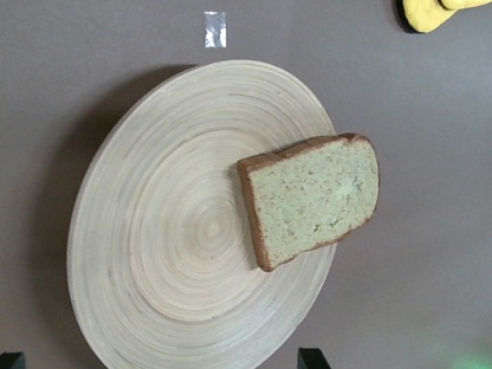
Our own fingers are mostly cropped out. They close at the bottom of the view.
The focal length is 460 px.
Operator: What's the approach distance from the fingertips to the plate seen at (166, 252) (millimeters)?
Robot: 237
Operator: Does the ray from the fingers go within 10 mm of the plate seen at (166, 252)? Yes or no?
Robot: No.
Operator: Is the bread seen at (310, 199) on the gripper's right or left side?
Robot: right
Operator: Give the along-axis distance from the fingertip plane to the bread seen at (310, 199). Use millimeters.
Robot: 284
